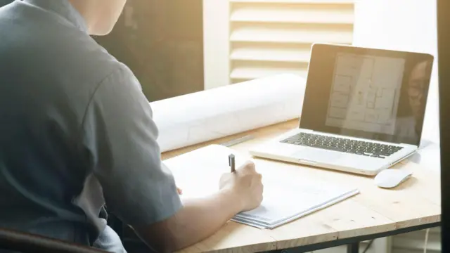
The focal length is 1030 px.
measured depth of the laptop keyboard seen at x=343, y=145 (metres): 2.3
estimated 3D distance, the laptop seen at x=356, y=109 to the notebook seen at x=275, y=184 (metres): 0.4
the laptop seen at x=356, y=109 compared to the shirt sleeve seen at x=128, y=152, nearer: shirt sleeve
the notebook seen at x=275, y=184 observed depth (metres): 2.1
farther object (the white paper roll seen at x=228, y=110 | the spot at pixel x=62, y=16): white paper roll seen at x=228, y=110
depth reading for the spot at pixel x=140, y=72 (metres): 2.7
the spot at pixel x=417, y=67 camera depth (metres): 2.2
the laptop keyboard seen at x=343, y=145 → the white paper roll seen at x=228, y=110 length (metres): 0.3
